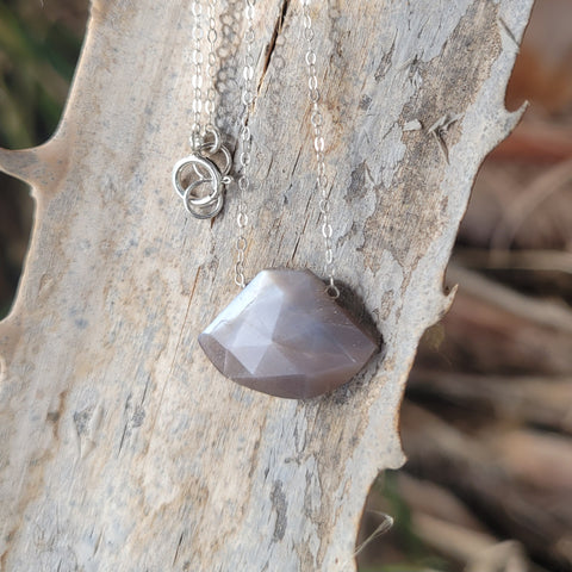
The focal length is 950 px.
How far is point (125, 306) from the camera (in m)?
0.122
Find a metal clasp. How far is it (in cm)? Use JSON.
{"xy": [204, 174], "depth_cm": 11.9}
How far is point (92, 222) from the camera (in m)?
0.121
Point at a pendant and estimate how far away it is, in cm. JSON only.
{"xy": [287, 337], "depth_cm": 11.2}
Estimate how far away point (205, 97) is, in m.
0.118
